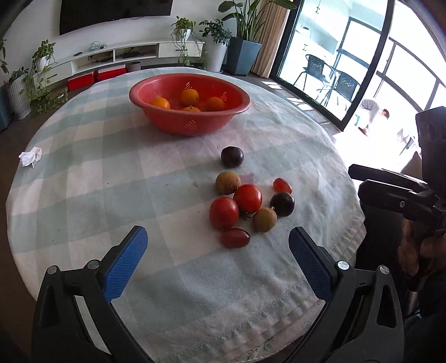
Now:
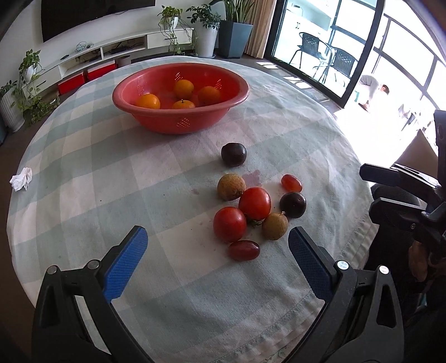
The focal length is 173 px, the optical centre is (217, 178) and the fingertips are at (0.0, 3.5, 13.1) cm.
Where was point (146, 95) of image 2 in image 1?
[158, 98]
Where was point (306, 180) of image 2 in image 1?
[297, 186]
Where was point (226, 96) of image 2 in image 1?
[230, 106]
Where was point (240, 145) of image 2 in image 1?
[238, 149]
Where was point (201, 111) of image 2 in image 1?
[207, 115]
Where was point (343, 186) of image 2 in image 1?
[332, 195]
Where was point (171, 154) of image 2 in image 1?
[176, 151]
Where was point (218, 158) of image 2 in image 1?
[218, 159]
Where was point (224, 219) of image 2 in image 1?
[219, 206]
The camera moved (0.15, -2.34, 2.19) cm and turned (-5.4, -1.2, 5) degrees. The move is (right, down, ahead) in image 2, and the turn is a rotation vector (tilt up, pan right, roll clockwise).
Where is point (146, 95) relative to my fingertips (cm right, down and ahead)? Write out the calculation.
Same point in image 1: (158, 98)
Lens distortion: too large to triangulate
Depth: about 22.0 cm
Right of the camera: about -10.6 cm
Down from the camera: about -12.3 cm
Offset = (right, down, depth) - fingertips = (-10.6, -12.3, 22.0) - (0.0, 3.5, 13.1) = (-10.6, -15.8, 8.9) cm
Is that point where the fingertips would close? no
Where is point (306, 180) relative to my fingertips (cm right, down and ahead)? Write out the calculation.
Same point in image 1: (297, 186)
Lens distortion: small
With the camera's turn undone = (297, 186) rotated by (5.4, 1.2, -5) degrees = (301, 162)
Parallax in y = 162 - 180 = -18 px
Pixels from centre = 162 - 178 = -16 px
Depth = (focal length * move down - pixels from centre * move ahead) / parallax = (173 * (-2.34) - (-16) * 2.19) / (-18) = (-404.82 - (-35.04)) / (-18) = -369.78 / (-18) = 20.5 cm
Right of the camera: about 11.7 cm
Down from the camera: about 0.2 cm
Offset = (right, down, depth) - fingertips = (11.7, 0.2, 20.5) - (0.0, 3.5, 13.1) = (11.7, -3.3, 7.4) cm
Is that point where the fingertips would close? no
